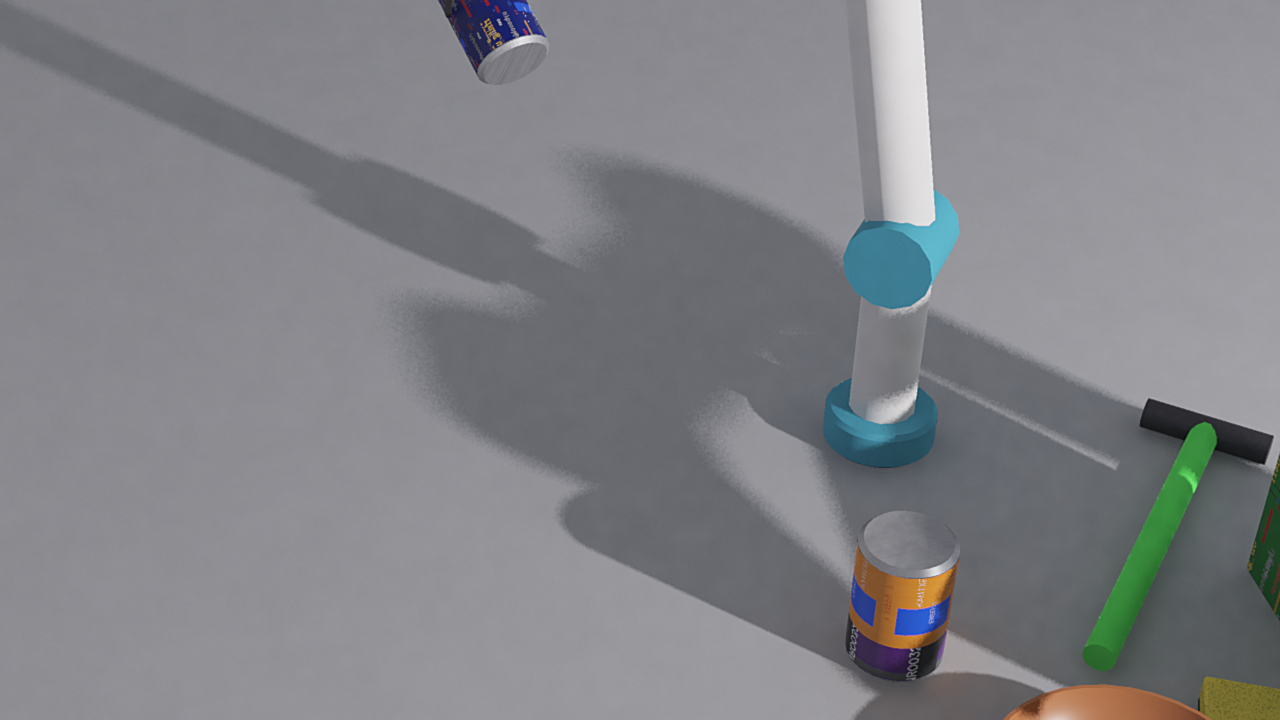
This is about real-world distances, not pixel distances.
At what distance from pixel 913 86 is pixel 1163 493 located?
0.41 m

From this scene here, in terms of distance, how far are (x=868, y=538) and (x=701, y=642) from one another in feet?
0.53

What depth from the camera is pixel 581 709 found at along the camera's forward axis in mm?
1324

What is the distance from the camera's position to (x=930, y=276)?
57.04 inches

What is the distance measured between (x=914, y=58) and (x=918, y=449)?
35.4cm

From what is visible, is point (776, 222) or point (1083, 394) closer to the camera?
point (1083, 394)

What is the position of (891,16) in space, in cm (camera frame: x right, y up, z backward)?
(18.8, 25.7, -136.4)

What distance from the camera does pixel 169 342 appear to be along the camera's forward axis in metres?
1.70

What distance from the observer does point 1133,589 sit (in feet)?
4.62

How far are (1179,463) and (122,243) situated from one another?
1.04 meters

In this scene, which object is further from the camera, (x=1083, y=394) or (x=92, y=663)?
(x=1083, y=394)

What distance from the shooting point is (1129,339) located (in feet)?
5.71

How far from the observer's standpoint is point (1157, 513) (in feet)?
4.88

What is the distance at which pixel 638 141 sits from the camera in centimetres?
204.4

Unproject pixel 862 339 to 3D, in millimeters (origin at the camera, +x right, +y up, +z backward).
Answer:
(187, 17, -1529)

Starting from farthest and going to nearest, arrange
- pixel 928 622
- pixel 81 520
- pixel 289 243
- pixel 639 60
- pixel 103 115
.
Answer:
pixel 639 60 → pixel 103 115 → pixel 289 243 → pixel 81 520 → pixel 928 622

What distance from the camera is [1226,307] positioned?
1792mm

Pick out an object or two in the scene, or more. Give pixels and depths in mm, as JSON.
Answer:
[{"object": "can", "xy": [901, 595], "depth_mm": 1302}]
